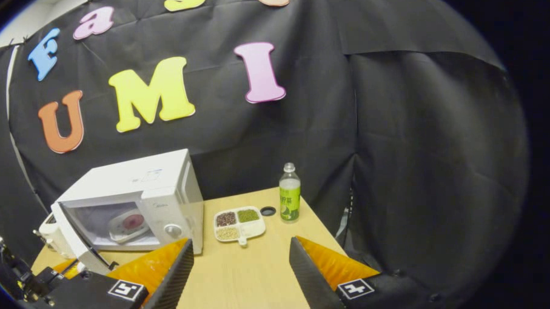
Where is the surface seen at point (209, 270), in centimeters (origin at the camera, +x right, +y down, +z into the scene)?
(-15.6, 34.6, 39.7)

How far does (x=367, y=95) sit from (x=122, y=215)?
1.167 meters

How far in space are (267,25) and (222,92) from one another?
0.430 metres

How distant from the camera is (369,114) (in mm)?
814

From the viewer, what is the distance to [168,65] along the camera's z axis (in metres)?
0.623

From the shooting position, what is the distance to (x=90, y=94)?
46.1cm

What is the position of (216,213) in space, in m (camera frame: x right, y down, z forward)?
(-0.210, 0.247, 0.654)

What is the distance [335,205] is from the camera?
107.9 centimetres

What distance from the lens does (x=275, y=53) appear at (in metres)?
0.745

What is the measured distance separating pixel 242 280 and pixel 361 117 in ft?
2.949

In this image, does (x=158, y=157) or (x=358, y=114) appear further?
(x=358, y=114)

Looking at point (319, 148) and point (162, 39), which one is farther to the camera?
point (319, 148)

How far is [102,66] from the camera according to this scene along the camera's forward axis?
1.505 feet

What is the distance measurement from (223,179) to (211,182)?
2.15 inches

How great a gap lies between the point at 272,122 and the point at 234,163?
0.874 ft

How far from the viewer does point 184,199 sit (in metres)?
0.419

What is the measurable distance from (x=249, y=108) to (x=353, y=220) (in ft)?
3.194

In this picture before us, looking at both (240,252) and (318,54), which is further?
(318,54)

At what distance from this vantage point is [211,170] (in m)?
0.814

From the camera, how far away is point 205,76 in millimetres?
699

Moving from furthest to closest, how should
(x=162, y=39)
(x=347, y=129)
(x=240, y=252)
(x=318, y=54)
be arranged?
(x=347, y=129)
(x=318, y=54)
(x=162, y=39)
(x=240, y=252)

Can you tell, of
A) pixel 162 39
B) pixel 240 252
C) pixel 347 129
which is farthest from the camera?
pixel 347 129

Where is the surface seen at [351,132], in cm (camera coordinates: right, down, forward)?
(40.2, -12.9, 94.6)
